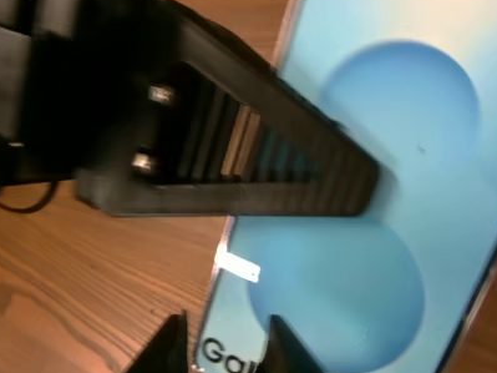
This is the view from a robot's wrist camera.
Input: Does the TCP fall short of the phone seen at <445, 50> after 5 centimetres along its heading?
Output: No.
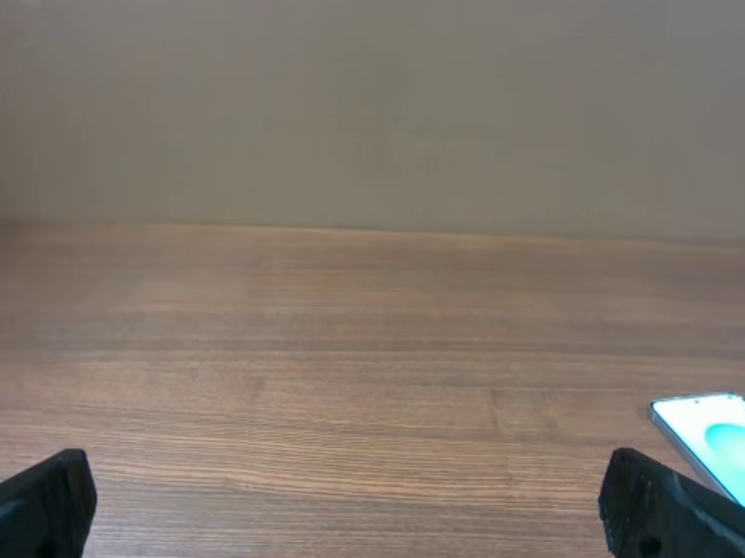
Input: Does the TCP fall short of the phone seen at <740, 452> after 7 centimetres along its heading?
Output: Yes.
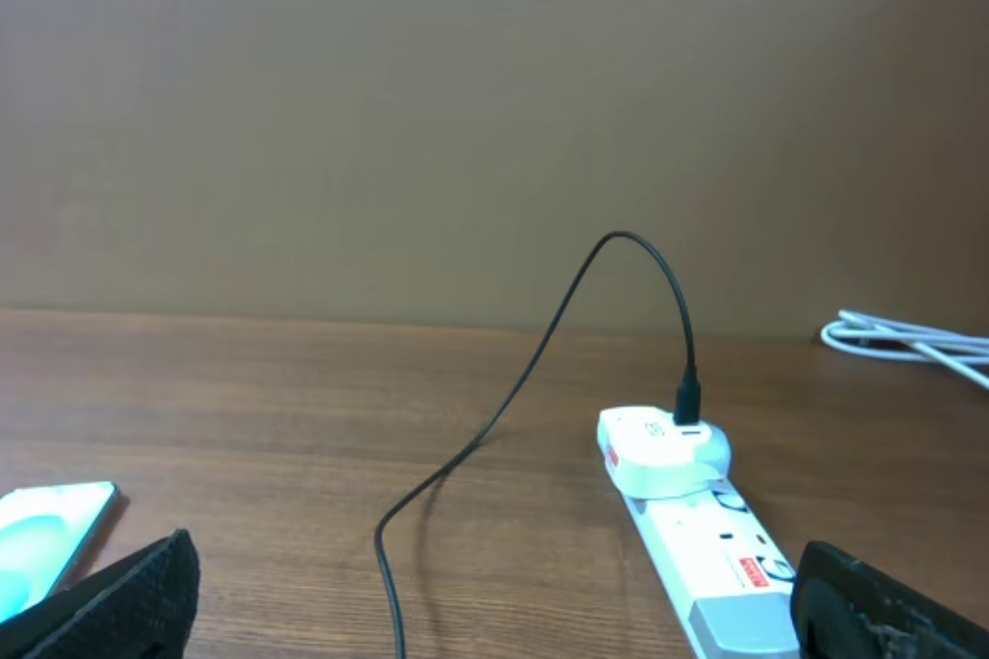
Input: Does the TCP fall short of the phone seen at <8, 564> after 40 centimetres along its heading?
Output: No.
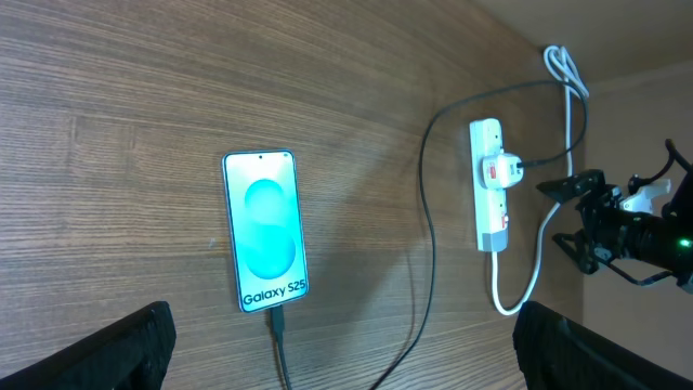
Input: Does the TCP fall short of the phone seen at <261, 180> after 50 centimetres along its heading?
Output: No.
